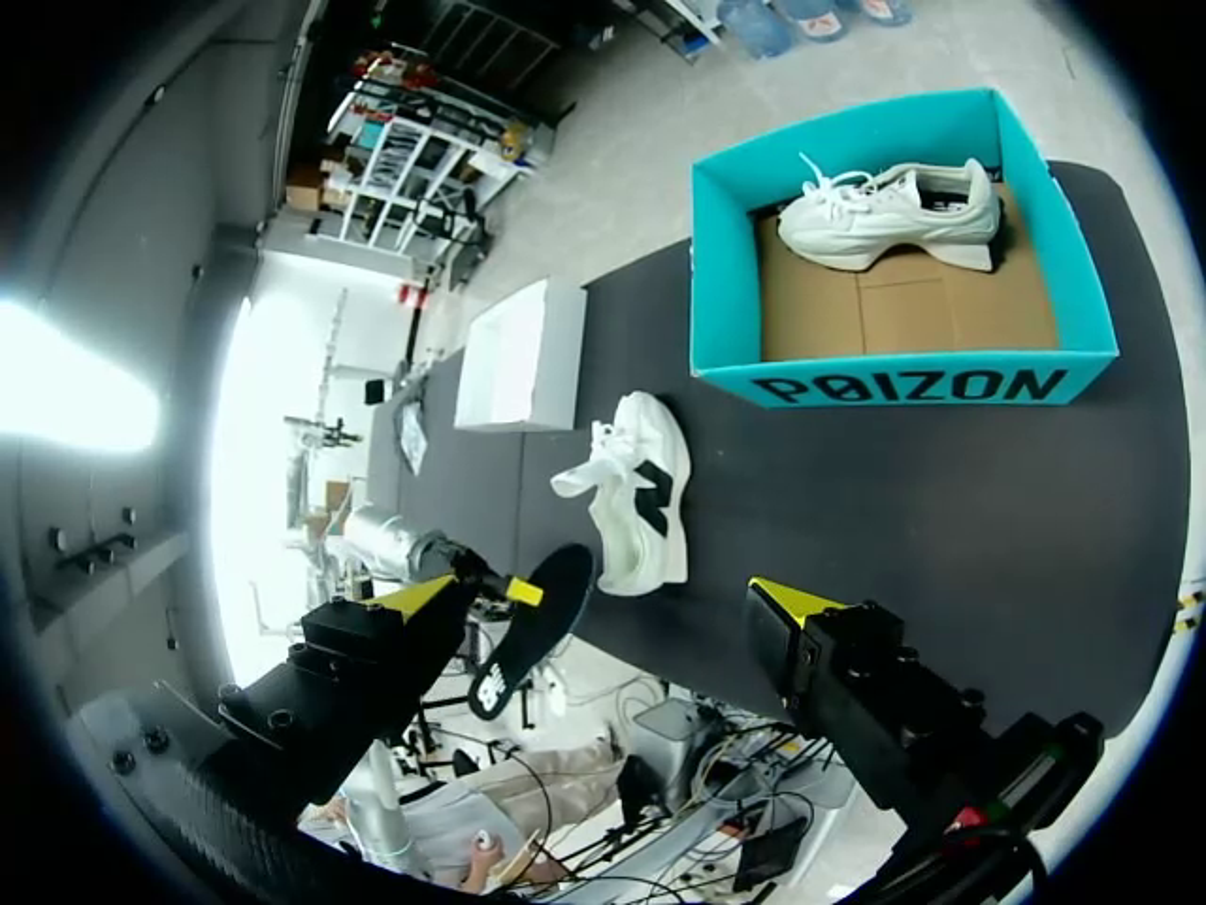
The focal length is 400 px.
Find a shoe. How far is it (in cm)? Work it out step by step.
Pixel: (632, 483)
Opposite edges: (600, 423), (676, 584)
Apparent size = sqrt((676 - 600)**2 + (584 - 423)**2) = 178 px
Real size ~ 25.1 cm
Distance from the camera = focal length * real size / apparent size = 400 * 25.1 / 178 = 56.4 cm
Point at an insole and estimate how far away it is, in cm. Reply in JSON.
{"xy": [530, 626], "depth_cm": 44.7}
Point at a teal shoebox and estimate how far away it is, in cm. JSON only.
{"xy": [905, 378], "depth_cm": 26.1}
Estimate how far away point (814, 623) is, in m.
0.072
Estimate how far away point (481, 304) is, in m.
3.198
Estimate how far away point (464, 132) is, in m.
2.409
